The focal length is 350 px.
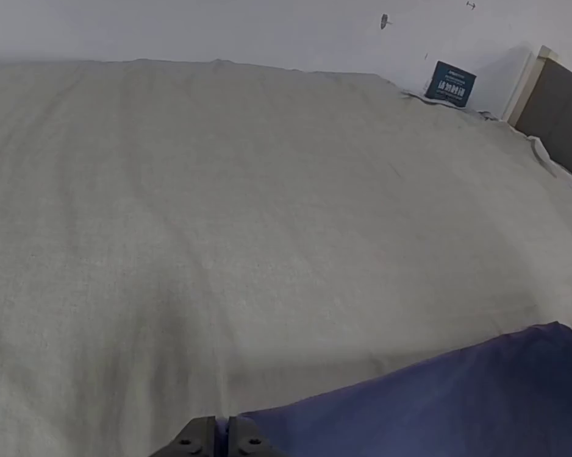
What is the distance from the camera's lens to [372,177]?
0.474 meters

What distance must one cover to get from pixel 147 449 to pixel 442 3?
1.165 metres

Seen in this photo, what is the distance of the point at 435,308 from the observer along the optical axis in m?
0.325

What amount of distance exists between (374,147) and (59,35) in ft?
2.584

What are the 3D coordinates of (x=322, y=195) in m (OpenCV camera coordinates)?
(0.044, -0.039, 0.408)

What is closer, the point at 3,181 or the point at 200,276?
the point at 200,276

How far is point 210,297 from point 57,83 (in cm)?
56.4

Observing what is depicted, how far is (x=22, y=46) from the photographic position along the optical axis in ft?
2.095

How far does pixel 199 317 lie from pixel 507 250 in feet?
1.424

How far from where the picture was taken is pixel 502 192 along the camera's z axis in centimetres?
57.6

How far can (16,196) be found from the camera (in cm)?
28.7

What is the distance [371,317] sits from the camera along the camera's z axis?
0.295 meters

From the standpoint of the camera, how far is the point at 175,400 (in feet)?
0.654

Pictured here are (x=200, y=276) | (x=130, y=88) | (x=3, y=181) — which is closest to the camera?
(x=200, y=276)

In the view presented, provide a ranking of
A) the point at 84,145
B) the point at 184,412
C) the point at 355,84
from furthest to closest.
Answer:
the point at 355,84 > the point at 84,145 > the point at 184,412

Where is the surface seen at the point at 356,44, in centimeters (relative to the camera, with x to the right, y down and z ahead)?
(21.0, -50.8, 87.7)

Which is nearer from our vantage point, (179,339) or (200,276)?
(179,339)

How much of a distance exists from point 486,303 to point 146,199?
38.7 cm

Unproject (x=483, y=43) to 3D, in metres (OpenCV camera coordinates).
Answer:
(0.656, -0.602, 0.923)

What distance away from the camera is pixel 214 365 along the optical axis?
0.225 meters

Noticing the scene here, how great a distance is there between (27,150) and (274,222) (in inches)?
12.79

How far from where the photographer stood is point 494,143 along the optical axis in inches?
31.43

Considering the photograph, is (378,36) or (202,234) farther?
(378,36)
